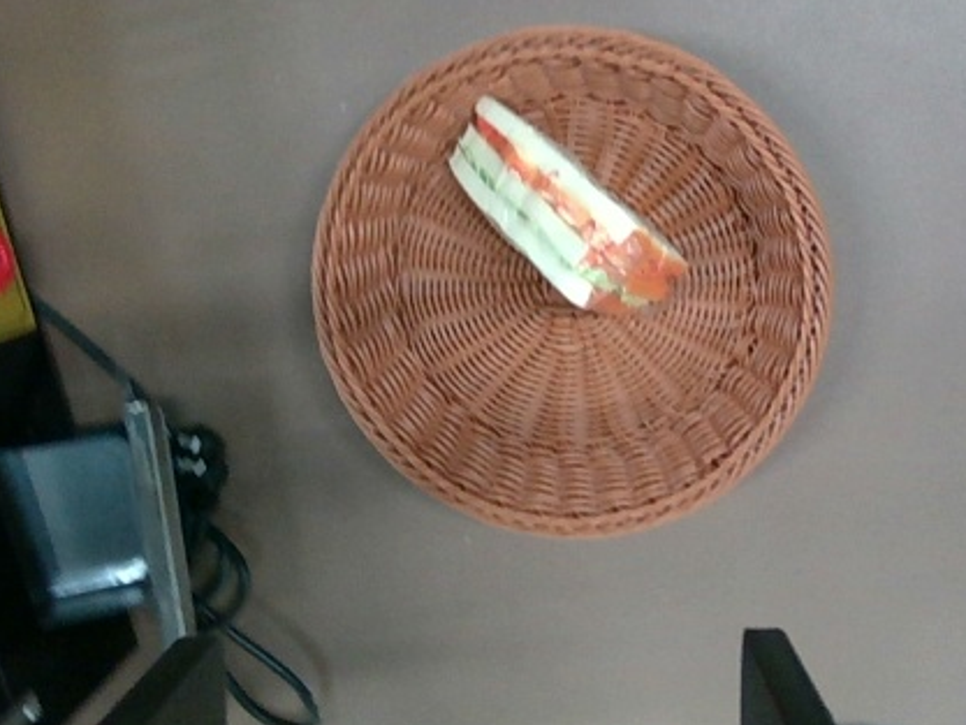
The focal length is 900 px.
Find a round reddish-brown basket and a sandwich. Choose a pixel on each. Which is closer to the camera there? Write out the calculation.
Round reddish-brown basket: at (445, 462), depth: about 52.5 cm
Sandwich: at (561, 207), depth: about 47.5 cm
Compare the depths: 47.5 < 52.5
Closer to the camera: sandwich
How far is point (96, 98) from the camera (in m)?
0.545
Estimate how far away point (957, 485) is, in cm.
57.8
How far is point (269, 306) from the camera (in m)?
0.566
